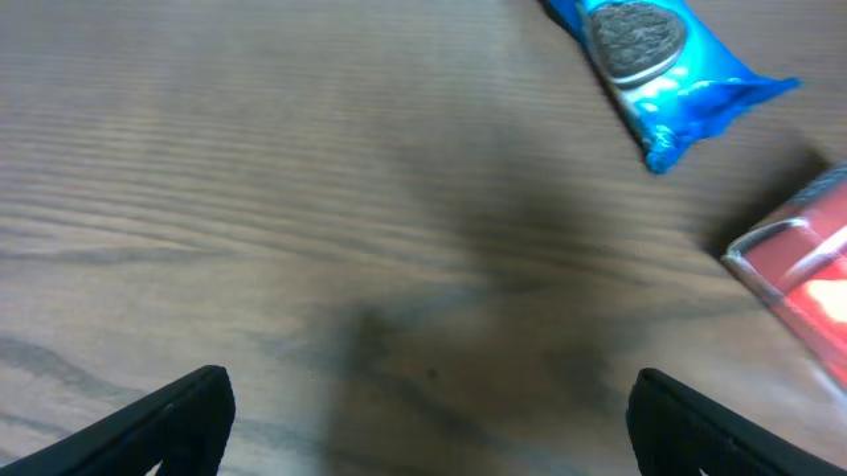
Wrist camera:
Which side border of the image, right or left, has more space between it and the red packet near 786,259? Left.
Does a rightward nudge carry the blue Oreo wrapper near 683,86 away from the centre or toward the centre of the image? Away from the centre.
